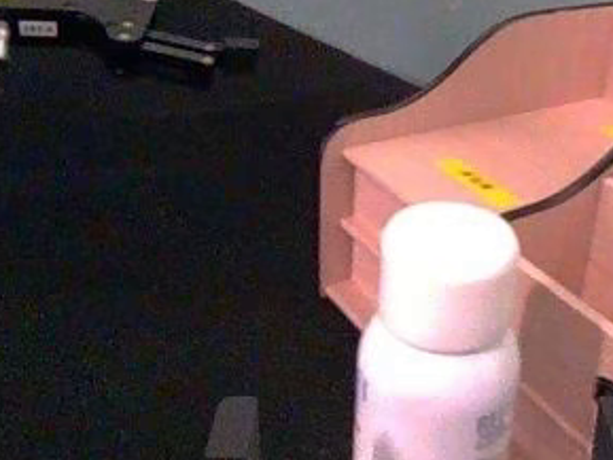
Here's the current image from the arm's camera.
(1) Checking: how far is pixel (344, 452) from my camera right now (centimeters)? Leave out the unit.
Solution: 34.7
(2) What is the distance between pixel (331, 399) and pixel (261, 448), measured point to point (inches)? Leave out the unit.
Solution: 1.6
